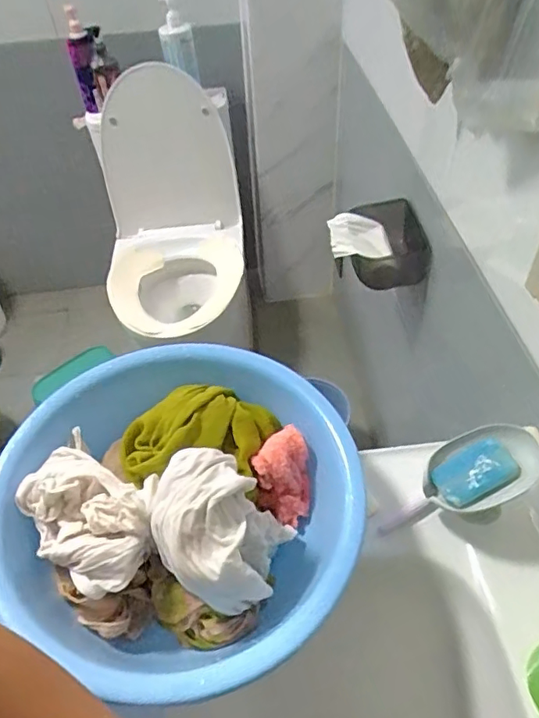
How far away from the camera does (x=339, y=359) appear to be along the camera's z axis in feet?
5.808

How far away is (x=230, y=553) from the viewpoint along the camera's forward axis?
43.7cm

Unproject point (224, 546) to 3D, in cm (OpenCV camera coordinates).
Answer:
(-3.6, 15.1, 44.2)

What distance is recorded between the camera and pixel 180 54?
1266 millimetres

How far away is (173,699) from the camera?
40.1cm

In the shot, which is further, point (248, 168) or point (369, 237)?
point (248, 168)

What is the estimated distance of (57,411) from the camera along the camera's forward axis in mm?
567

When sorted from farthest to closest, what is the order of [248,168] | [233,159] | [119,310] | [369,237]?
[248,168] → [233,159] → [119,310] → [369,237]

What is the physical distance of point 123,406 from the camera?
0.595 metres

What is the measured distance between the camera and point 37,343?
1732 millimetres

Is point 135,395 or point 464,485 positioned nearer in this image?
point 464,485

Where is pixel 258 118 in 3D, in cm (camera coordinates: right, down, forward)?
(-3.5, -78.9, 180.2)

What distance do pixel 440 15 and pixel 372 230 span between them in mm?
446

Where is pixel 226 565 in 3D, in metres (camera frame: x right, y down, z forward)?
(-0.034, 0.164, 0.438)

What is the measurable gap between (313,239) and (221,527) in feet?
4.587

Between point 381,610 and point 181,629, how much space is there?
22.6 centimetres

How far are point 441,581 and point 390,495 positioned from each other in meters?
0.098

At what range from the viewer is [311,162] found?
1462 millimetres

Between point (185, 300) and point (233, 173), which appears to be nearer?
point (185, 300)

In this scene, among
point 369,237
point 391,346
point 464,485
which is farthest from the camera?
point 391,346

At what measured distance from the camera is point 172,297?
4.873 feet

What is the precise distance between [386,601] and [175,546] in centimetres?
26.9

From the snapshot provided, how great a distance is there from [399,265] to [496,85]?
0.374 meters
